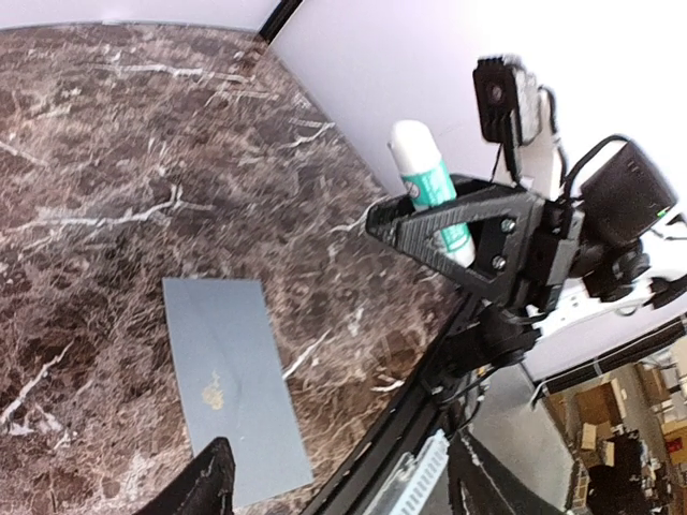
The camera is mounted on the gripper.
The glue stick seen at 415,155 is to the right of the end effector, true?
yes
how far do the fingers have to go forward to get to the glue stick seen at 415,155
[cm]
10.5 centimetres or so.
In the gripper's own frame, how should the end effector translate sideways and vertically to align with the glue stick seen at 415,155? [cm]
The in-plane displacement from the gripper axis to the glue stick seen at 415,155 amounts to 3.4 centimetres to the right and 6.5 centimetres up.
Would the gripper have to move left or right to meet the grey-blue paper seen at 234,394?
Pretty sure it's left.
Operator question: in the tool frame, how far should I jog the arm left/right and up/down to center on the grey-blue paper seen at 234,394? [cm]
The gripper should go 9.5 centimetres to the left and 15.5 centimetres down.
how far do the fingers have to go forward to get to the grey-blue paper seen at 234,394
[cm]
Roughly 17.5 centimetres ahead of the tips.
